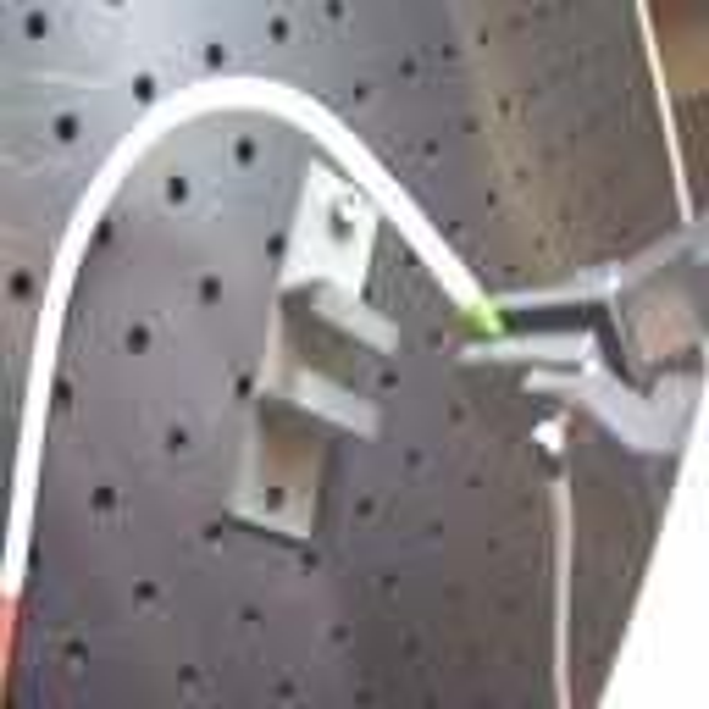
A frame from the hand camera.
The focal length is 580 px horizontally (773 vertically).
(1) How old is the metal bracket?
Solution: Can't tell from the photo
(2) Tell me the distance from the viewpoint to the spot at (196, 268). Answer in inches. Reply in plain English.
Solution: Looking through the camera, the spot at (196, 268) is about 6 in away.
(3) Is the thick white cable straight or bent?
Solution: Bent into an arch
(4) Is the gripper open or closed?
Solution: Closed, or nearly so
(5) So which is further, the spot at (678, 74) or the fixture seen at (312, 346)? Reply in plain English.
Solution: Between the spot at (678, 74) and the fixture seen at (312, 346), the object deeper in the scene is the spot at (678, 74).
